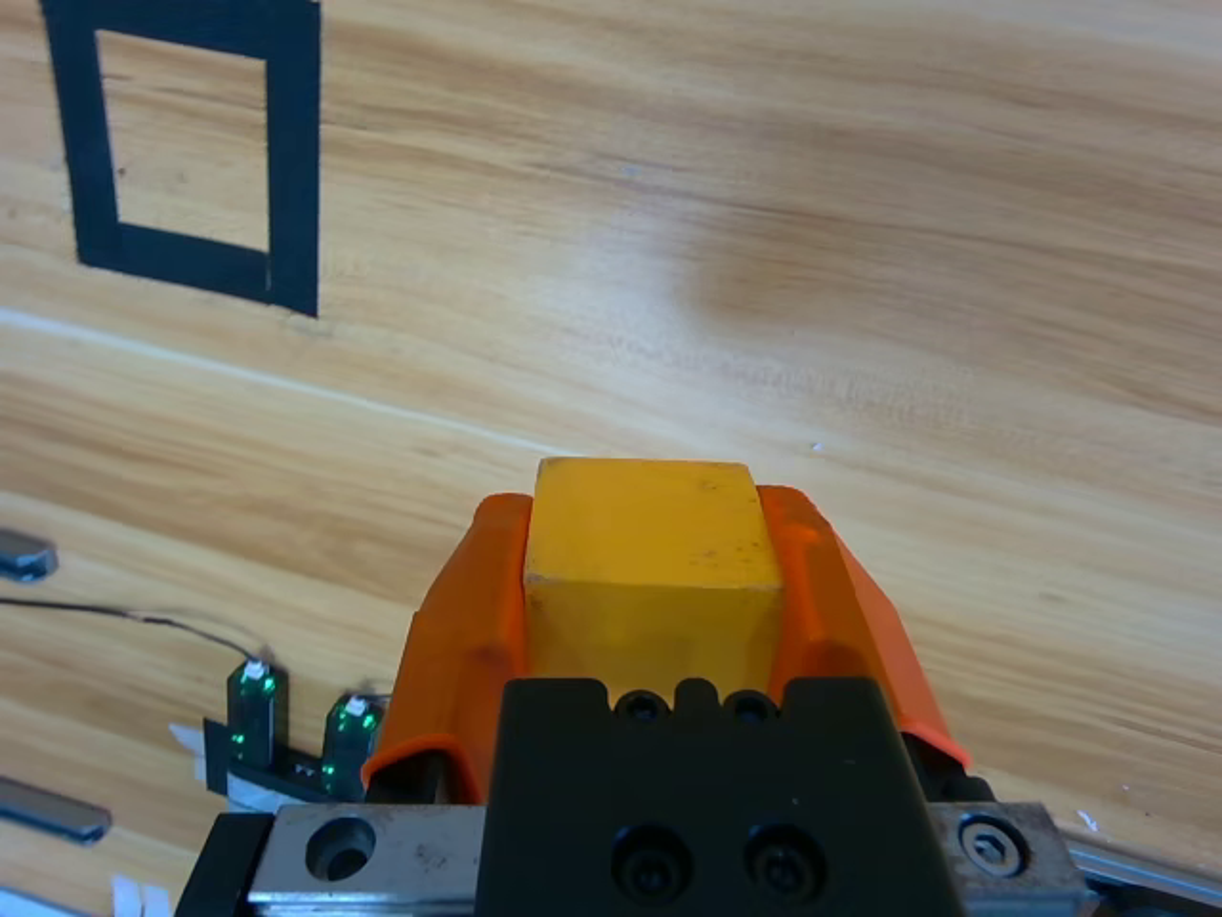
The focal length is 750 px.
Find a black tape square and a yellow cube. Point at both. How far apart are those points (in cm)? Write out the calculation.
Black tape square: pixel (277, 33), depth ≈ 23.7 cm
Yellow cube: pixel (652, 577), depth ≈ 11.7 cm
Difference in the image plane ≈ 19.4 cm
Depth difference = 23.7 − 11.7 = 12.0 cm
Distance = √(difference in the image plane² + depth difference²) = √(19.4² + 12.0²) = 22.8 cm
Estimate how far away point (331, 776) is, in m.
0.362
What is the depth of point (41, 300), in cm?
29.9
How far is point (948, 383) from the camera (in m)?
0.241
